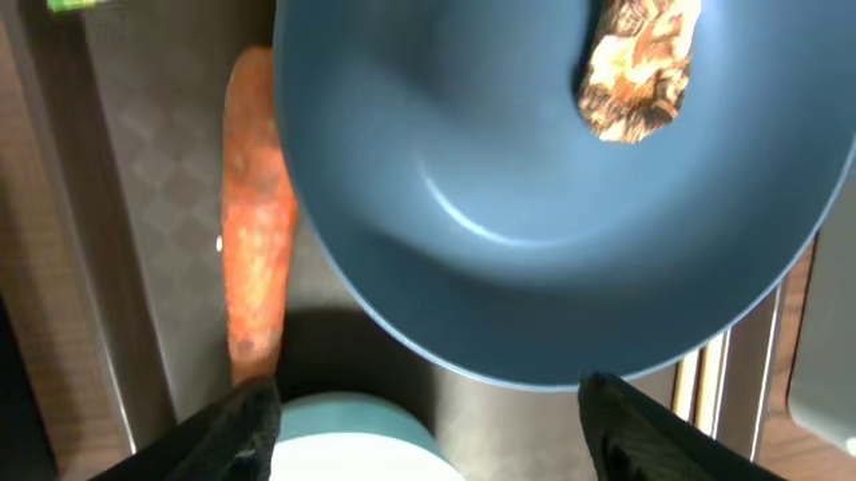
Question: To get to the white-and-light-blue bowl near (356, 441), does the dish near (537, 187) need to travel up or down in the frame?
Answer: Down

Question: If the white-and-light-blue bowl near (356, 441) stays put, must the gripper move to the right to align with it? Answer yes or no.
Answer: No

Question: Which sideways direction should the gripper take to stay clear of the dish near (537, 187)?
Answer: Left

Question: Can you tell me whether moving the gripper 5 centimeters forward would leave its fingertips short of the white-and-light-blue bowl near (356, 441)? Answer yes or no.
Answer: No

